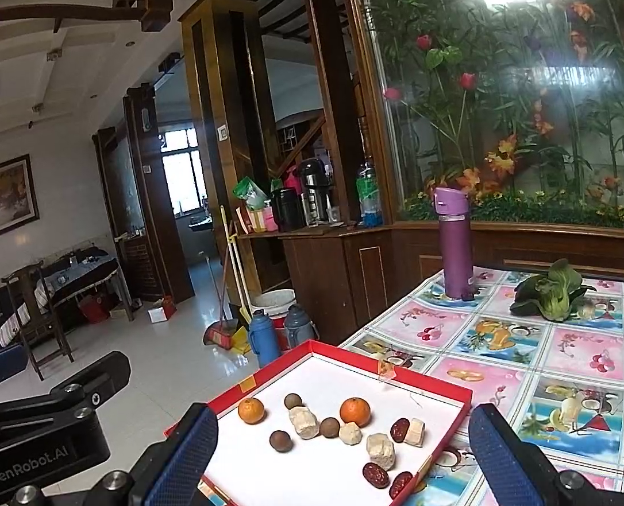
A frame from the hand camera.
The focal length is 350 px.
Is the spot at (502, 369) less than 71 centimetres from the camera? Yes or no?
yes
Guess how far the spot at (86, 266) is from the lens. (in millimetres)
About 3100 millimetres from the camera.
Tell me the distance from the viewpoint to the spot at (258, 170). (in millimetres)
The spot at (258, 170) sits about 2268 millimetres away.
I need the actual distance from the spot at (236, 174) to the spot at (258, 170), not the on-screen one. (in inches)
It comes to 7.0 inches.
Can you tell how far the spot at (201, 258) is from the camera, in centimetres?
Roughly 455.6 centimetres.
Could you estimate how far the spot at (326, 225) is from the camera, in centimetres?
184.6 centimetres from the camera.
